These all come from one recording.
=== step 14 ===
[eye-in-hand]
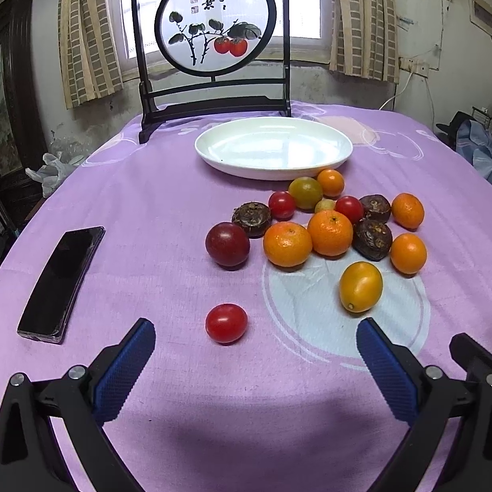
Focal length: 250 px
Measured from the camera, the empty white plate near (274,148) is 0.401 m away.
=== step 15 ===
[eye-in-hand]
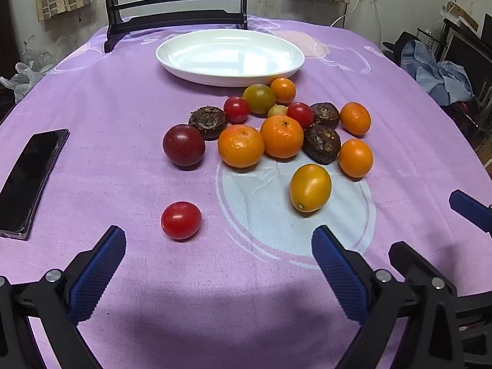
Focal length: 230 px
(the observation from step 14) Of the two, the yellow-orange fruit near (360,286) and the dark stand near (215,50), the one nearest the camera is the yellow-orange fruit.
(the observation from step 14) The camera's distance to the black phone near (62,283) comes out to 0.203 m.
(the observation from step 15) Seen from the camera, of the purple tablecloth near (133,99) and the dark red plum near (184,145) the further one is the purple tablecloth.
